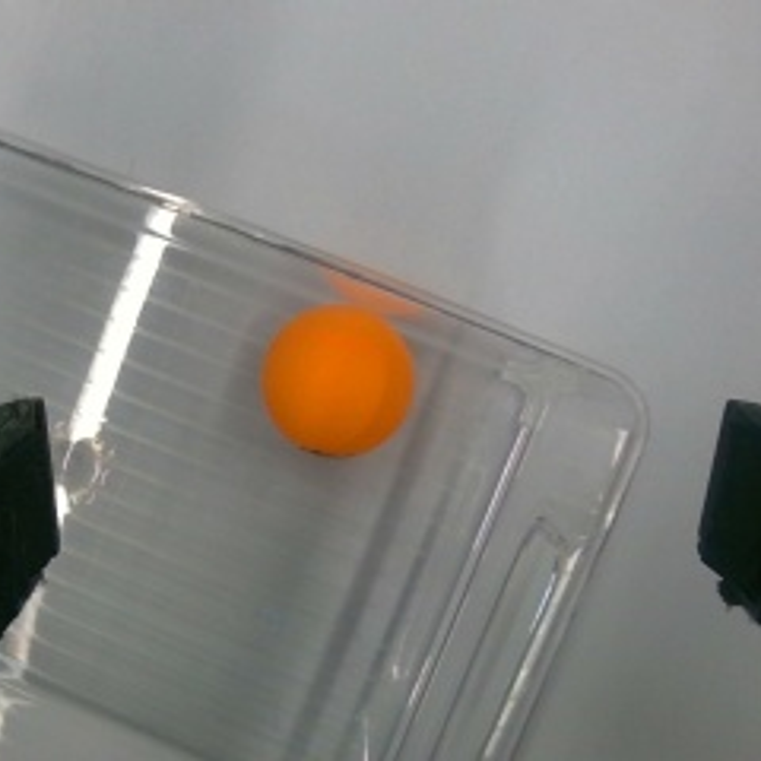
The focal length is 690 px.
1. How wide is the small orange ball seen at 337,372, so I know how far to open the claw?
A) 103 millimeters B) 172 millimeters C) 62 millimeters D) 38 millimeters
D
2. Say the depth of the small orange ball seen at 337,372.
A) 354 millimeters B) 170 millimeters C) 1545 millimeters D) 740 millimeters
B
